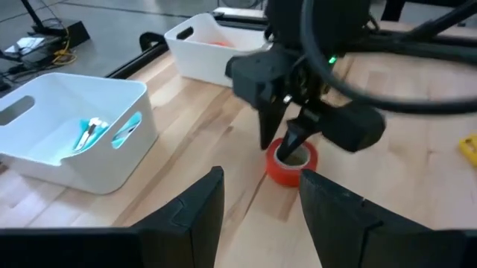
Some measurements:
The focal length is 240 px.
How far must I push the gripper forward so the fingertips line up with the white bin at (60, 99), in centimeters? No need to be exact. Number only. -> 28
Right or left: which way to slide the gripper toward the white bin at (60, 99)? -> left
